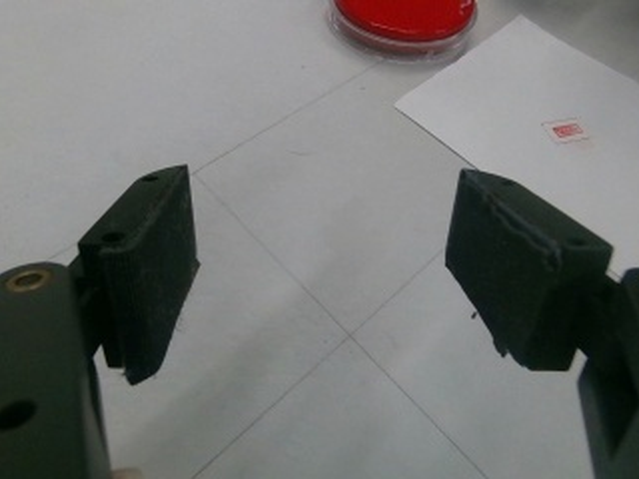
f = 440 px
Input: From the camera, how far is the white table cover at (20, 110) (millimeters)? Reply in plain English.
Output: It's 189 mm away.
Input: Distance between pixel (420, 280) and the white table cover at (20, 110) please
I need it in millimeters. Reply in plain English.
Output: They're about 191 mm apart.
Input: In this picture, how far from the camera is pixel (358, 296) (millimeters)? Reply in plain English.
Output: Estimated at 158 mm.
Input: Which would the camera see as farther away: pixel (408, 102) or pixel (456, 364)? Reply in plain English.
Output: Pixel (408, 102) is further away.
Input: Estimate the distance between the camera and pixel (372, 292). I need it in millimeters. Reply in plain English.
Output: Around 160 mm.
Input: camera to pixel (420, 280) distance pls
I need it in millimeters. Reply in plain English.
Output: It's roughly 164 mm from the lens.
Input: Figure out the depth difference between pixel (32, 56) and the closer pixel (588, 312)
I need it in millimeters. Reply in plain English.
Output: 128 mm behind.
